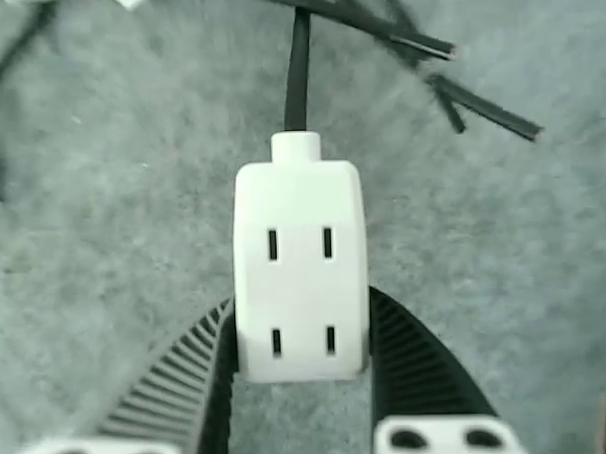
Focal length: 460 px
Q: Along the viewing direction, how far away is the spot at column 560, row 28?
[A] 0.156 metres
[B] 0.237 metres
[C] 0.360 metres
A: [A]
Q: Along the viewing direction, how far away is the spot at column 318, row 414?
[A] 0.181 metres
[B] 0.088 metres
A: [A]
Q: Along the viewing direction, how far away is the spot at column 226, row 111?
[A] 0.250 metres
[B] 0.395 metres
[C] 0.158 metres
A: [C]
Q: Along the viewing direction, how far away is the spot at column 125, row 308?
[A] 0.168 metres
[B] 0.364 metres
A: [A]
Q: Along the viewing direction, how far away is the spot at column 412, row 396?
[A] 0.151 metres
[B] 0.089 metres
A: [B]
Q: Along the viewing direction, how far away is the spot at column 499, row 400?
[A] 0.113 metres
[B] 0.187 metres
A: [B]
